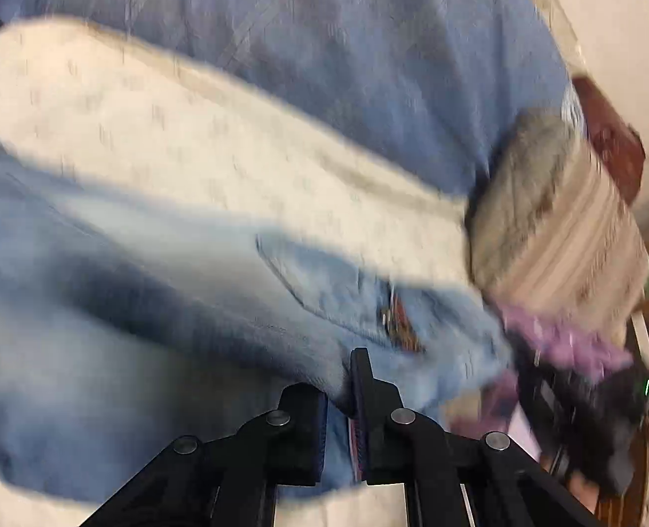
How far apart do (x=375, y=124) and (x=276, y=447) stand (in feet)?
1.149

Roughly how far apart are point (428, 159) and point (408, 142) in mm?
38

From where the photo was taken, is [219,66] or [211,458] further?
[219,66]

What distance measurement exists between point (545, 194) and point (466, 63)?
0.201 meters

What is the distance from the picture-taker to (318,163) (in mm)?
333

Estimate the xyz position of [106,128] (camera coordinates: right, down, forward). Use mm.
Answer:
(-181, -113, 187)

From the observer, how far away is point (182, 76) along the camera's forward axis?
0.248 m

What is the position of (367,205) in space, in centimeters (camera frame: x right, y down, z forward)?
(5.1, -7.0, 35.9)

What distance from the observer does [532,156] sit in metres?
0.340

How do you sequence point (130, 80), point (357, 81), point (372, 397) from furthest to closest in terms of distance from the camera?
1. point (357, 81)
2. point (130, 80)
3. point (372, 397)

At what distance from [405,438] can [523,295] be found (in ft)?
1.403

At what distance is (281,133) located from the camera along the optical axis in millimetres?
311

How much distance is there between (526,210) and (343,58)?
305 mm

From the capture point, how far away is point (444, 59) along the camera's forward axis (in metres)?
0.289

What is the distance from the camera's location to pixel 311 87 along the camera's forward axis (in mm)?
297

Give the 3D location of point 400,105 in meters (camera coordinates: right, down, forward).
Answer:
(0.089, -0.191, 0.325)

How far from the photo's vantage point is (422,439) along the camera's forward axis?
0.065 meters

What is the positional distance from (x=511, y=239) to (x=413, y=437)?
391 mm

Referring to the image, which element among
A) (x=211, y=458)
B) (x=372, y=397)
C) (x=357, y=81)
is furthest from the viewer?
(x=357, y=81)

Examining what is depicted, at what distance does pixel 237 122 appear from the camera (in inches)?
10.99

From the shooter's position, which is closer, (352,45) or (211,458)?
(211,458)

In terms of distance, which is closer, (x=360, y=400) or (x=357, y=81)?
(x=360, y=400)

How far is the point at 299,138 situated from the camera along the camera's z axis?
1.061 feet
